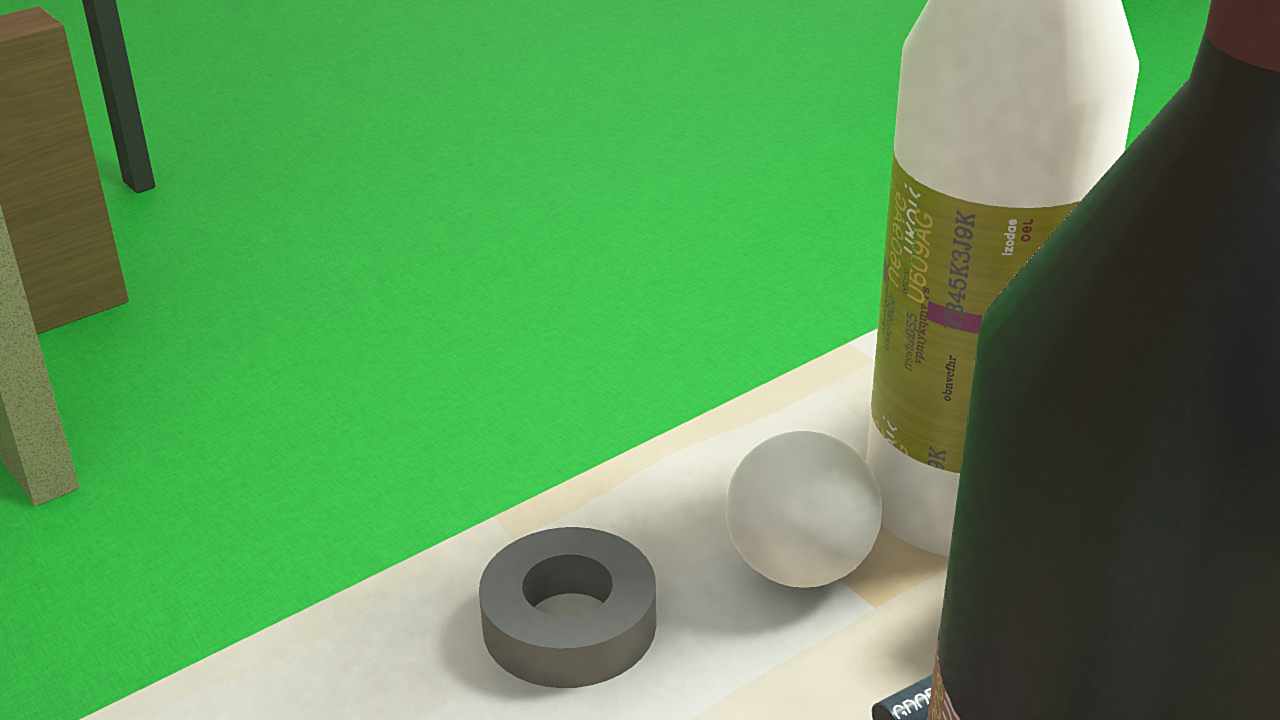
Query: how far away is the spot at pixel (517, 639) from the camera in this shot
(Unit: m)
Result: 0.52m
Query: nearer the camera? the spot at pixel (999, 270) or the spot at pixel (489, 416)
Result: the spot at pixel (999, 270)
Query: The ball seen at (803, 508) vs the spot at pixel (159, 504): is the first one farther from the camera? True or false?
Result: false
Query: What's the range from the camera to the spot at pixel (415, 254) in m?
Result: 2.43m
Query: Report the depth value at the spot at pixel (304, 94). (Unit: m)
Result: 2.93m
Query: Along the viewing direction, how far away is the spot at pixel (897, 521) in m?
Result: 0.59m
